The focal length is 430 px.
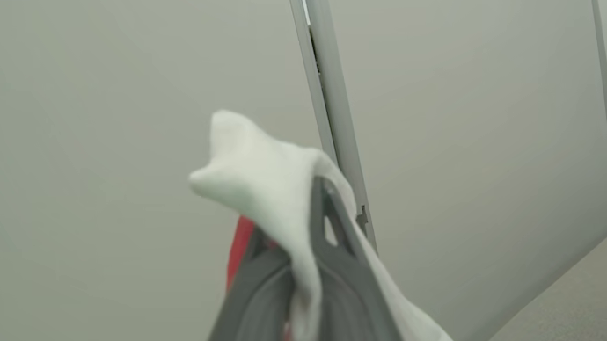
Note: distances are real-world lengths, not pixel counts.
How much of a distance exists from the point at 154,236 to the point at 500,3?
3.049 ft

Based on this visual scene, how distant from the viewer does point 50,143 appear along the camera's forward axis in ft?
1.71

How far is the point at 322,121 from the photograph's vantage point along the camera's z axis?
2.439 feet

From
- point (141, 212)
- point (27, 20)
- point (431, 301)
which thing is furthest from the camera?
point (431, 301)

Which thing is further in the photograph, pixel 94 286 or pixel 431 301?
pixel 431 301

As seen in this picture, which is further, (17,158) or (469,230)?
(469,230)

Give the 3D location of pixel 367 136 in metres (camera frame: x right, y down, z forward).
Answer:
(0.120, -0.063, 0.799)

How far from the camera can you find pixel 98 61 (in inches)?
21.50

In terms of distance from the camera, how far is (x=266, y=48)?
2.225 feet

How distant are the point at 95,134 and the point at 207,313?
11.59 inches

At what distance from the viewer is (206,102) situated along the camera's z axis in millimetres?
627

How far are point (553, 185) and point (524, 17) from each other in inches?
18.24

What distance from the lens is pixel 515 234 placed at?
1066 mm

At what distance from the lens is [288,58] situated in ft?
2.30

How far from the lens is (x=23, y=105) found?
504 millimetres

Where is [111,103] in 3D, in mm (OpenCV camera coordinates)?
(-247, -87, 556)

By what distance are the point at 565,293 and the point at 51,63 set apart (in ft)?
2.55

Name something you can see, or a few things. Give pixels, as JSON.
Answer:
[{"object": "white cloth", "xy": [270, 166]}]
